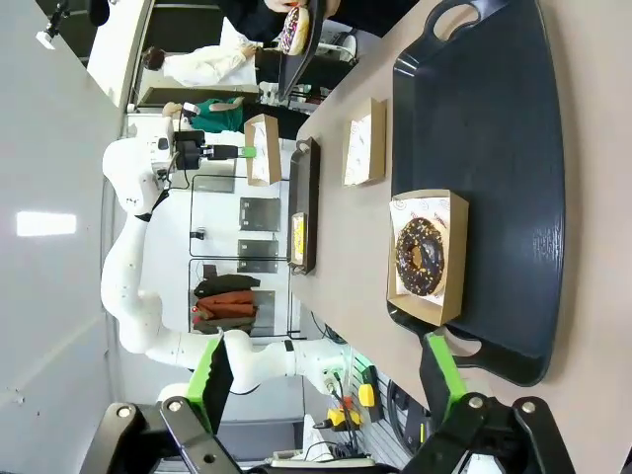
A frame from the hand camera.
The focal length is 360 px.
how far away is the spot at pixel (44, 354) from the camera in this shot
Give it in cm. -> Roughly 221.9 cm.
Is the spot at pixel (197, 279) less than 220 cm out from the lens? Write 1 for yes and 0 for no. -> 0
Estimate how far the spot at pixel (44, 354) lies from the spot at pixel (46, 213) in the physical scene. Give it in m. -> I get 1.140 m.
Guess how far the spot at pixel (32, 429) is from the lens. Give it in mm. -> Roughly 1825 mm from the viewpoint.
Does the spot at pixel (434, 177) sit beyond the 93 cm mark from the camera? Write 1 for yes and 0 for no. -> 0
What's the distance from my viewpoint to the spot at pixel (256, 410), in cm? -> Roughly 452.7 cm from the viewpoint.
